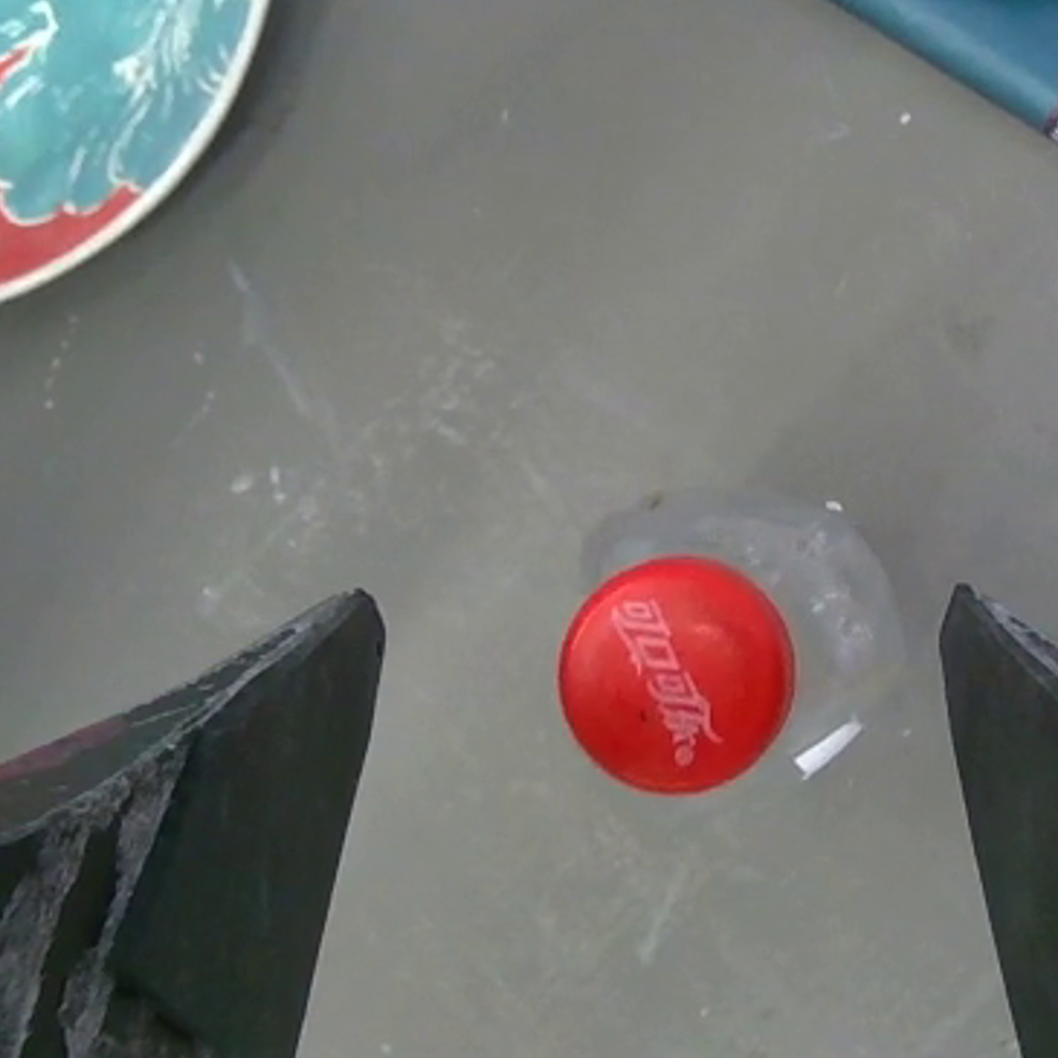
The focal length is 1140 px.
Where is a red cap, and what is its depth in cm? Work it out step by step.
Pixel: (679, 650)
Edges: (676, 557), (676, 792)
Size in pixels = 792 - 557 = 235 px
True size: about 2.9 cm
Depth = focal length * true size / size in pixels = 1140 * 2.9 / 235 = 14.1 cm
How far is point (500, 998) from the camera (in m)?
0.295
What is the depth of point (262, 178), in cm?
33.1
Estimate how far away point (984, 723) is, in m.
0.129
